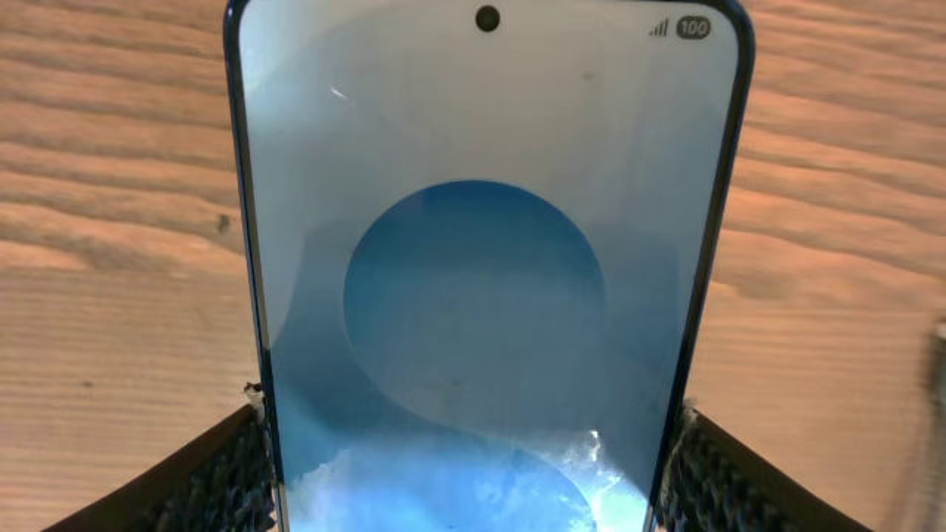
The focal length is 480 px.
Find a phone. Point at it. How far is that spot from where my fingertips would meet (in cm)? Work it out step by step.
Where the fingertips would meet: pixel (471, 436), depth ≈ 9.5 cm
Phone: pixel (488, 142), depth ≈ 7.2 cm
Forward = object depth - fingertip depth = 7.2 - 9.5 = -2.3 cm
Right of the fingertips ≈ 0.3 cm
Down from the fingertips ≈ -5.2 cm
Total distance = √(forward² + right² + down²) = √((-2.3)² + 0.3² + (-5.2)²) = 5.7 cm
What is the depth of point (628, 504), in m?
0.092
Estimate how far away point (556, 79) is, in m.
0.069
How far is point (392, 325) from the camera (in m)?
0.082
